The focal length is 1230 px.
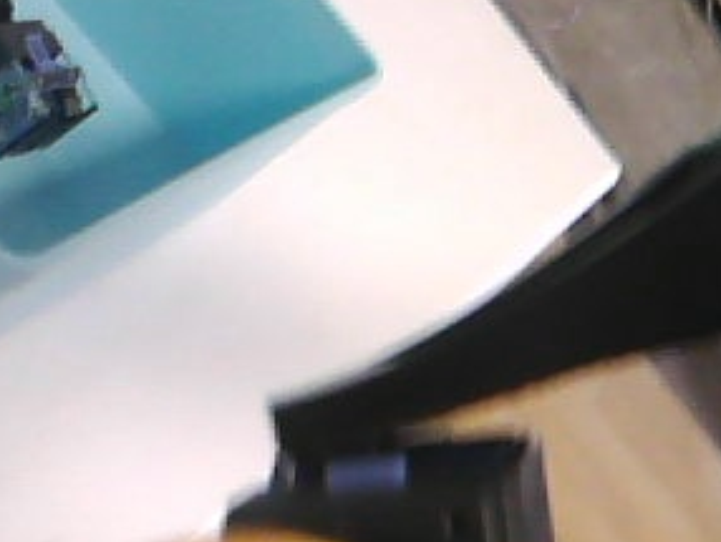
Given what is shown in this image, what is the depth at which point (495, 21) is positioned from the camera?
2.937 ft

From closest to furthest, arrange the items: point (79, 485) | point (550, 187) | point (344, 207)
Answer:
1. point (79, 485)
2. point (344, 207)
3. point (550, 187)

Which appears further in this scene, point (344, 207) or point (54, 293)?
point (344, 207)

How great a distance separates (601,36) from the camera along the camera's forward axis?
1.160 meters

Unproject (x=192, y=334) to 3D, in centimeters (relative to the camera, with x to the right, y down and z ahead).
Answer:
(-6.6, 2.5, 50.0)

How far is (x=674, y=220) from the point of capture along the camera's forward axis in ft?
0.428

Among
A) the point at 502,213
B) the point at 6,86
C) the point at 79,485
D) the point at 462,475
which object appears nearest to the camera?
the point at 462,475

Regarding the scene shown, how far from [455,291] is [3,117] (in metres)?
0.259

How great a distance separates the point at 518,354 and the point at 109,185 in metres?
0.405

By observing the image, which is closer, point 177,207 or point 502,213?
point 177,207

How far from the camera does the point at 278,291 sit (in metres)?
0.551

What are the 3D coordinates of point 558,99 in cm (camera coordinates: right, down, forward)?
(14.4, -12.5, 89.7)

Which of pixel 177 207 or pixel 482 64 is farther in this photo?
pixel 482 64

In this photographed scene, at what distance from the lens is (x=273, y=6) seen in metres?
0.524

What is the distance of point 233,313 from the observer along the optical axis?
1.713ft

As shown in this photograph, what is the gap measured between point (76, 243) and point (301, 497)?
0.221m

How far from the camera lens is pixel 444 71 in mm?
792

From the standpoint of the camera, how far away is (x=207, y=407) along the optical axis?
0.482 meters

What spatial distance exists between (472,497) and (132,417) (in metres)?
0.350

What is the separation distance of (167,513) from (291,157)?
22.8cm

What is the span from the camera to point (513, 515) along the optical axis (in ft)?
0.395

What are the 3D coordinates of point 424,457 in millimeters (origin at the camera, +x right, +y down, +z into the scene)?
(7, 20, 129)
